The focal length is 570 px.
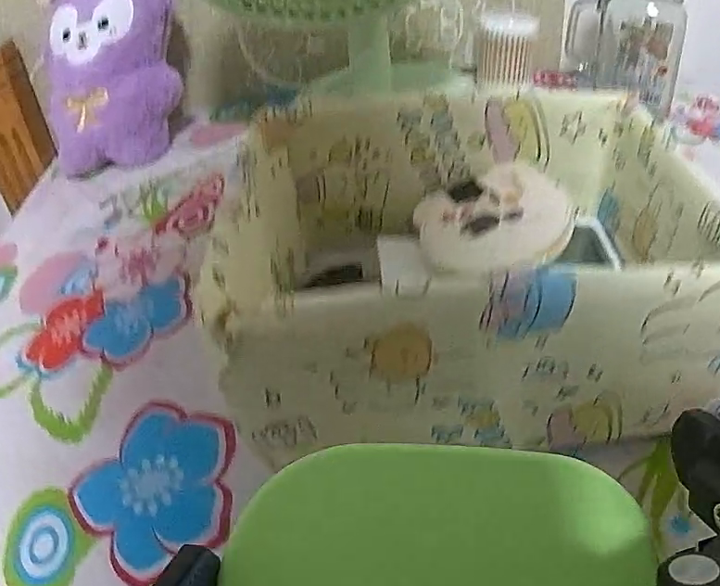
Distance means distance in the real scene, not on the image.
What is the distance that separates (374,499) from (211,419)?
17.2cm

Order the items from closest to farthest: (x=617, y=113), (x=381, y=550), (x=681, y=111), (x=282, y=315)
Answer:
(x=381, y=550), (x=282, y=315), (x=617, y=113), (x=681, y=111)

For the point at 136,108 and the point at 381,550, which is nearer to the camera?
the point at 381,550

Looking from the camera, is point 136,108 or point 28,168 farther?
point 28,168

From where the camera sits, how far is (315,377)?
0.578 feet

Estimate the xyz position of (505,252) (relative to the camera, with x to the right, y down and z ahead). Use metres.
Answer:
(0.063, -0.018, 0.242)

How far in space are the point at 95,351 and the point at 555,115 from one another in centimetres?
28.3

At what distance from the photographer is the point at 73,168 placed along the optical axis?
484 millimetres

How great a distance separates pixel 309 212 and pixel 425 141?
0.240 feet

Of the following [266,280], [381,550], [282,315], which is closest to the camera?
[381,550]

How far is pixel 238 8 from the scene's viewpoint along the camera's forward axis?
0.350 meters

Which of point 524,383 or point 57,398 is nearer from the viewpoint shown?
point 524,383

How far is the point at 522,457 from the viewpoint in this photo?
0.359 feet

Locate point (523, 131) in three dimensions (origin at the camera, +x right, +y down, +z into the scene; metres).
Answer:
(0.081, -0.086, 0.279)

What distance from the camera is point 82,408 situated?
277mm

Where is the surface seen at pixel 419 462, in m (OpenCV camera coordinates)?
(0.012, 0.034, 0.110)

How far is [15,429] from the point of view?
0.897 feet

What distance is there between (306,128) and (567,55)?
403mm

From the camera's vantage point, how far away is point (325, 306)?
160 mm

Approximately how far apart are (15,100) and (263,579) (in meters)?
0.578

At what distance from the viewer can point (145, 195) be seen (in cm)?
43.8

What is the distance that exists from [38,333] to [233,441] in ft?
0.595

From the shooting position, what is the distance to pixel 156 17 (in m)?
0.437
